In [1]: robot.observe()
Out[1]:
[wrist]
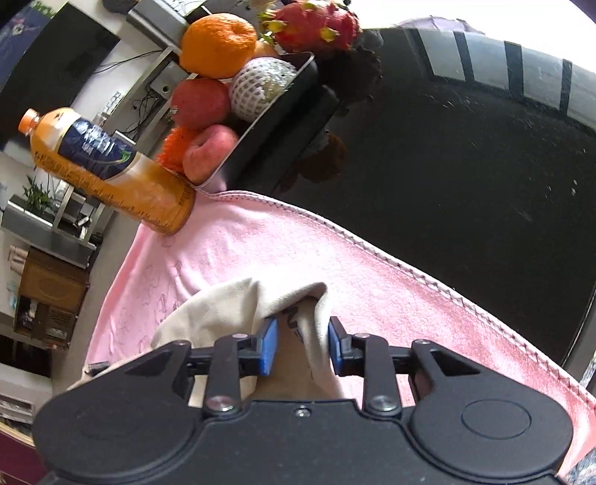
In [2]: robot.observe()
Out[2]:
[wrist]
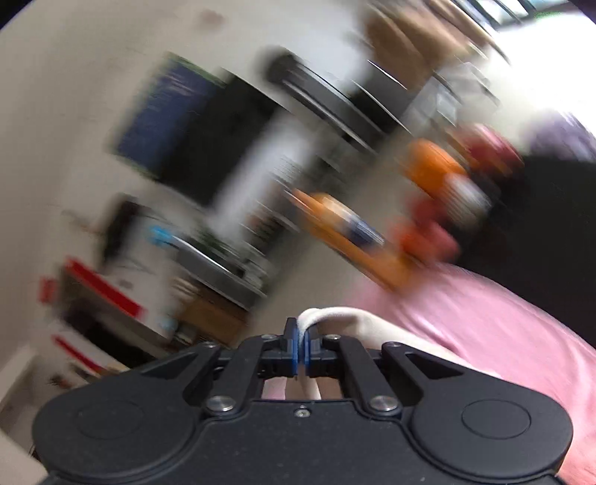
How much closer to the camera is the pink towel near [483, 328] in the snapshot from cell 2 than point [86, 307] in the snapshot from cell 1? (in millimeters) 1287mm
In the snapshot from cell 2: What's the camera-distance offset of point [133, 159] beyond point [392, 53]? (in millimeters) 1003mm
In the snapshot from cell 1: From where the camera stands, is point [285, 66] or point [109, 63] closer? point [285, 66]
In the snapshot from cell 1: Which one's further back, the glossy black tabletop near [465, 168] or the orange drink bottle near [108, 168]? the orange drink bottle
